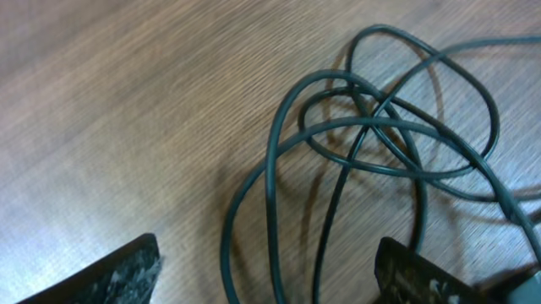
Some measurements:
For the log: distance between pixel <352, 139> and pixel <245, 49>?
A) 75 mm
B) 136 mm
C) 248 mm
A
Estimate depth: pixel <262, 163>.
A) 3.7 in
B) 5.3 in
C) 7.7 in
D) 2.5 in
B
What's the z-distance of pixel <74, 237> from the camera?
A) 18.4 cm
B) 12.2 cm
B
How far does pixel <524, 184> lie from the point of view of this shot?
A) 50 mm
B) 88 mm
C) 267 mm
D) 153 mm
D
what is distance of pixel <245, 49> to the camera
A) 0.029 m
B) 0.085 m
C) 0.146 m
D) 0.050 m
C
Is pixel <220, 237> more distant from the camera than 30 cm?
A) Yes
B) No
B
